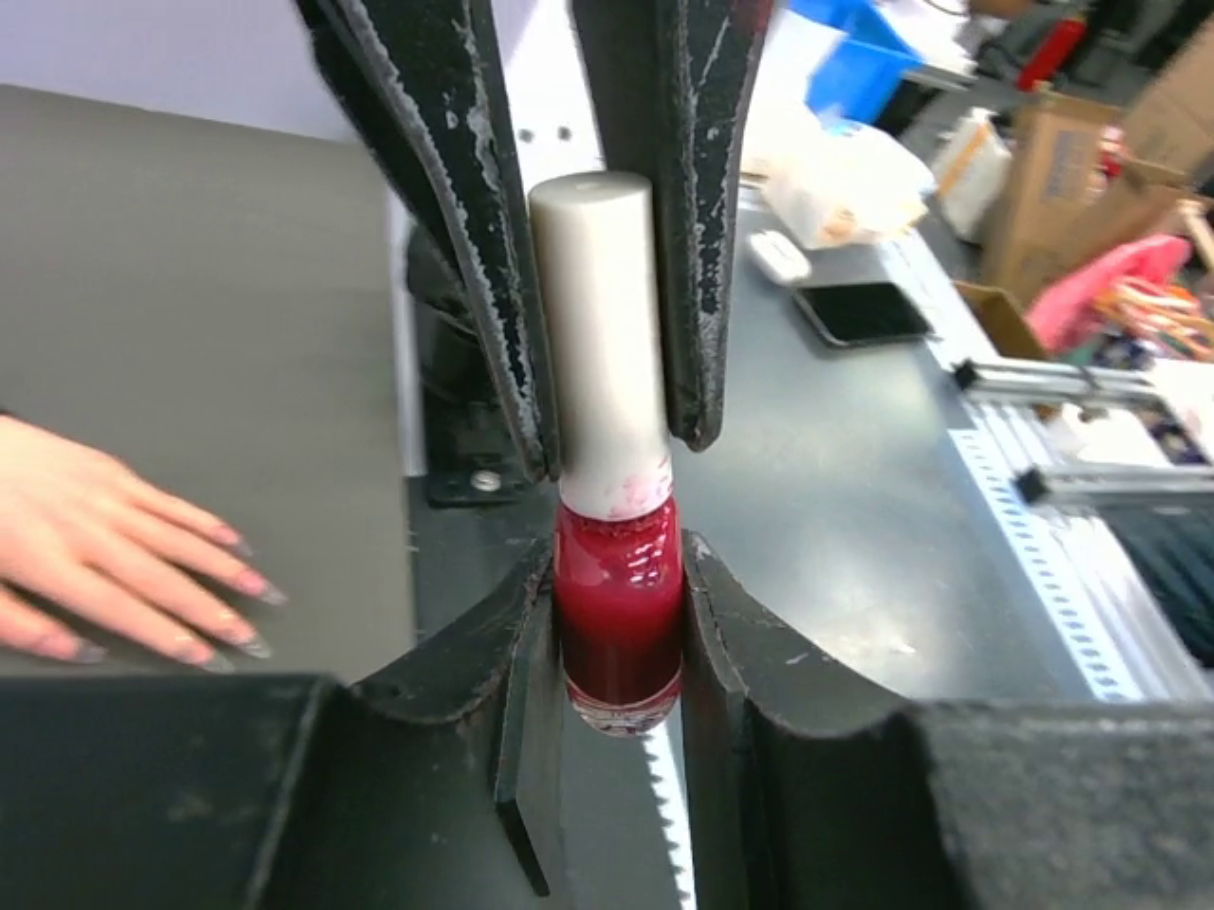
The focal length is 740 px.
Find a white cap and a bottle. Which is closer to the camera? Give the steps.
White cap: pixel (592, 218), depth ≈ 8.0 cm
Bottle: pixel (617, 554), depth ≈ 10.4 cm
Comparison: 8.0 < 10.4
Answer: white cap
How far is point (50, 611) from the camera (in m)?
0.338
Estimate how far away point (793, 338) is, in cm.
66.1
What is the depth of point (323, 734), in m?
0.039
